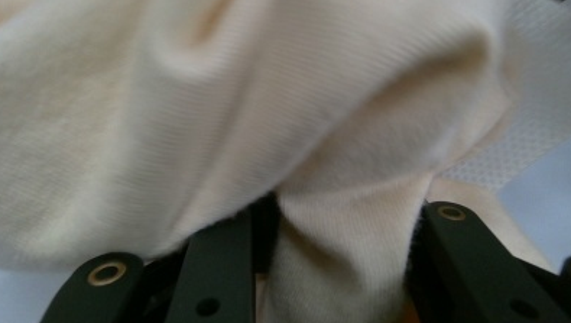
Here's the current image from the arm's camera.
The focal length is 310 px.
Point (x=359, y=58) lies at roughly 6.7 cm from the camera.
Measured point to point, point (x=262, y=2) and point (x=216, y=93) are 2.3 cm apart.
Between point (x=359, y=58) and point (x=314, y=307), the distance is 5.8 cm.
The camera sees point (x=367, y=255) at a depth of 7.2 cm.
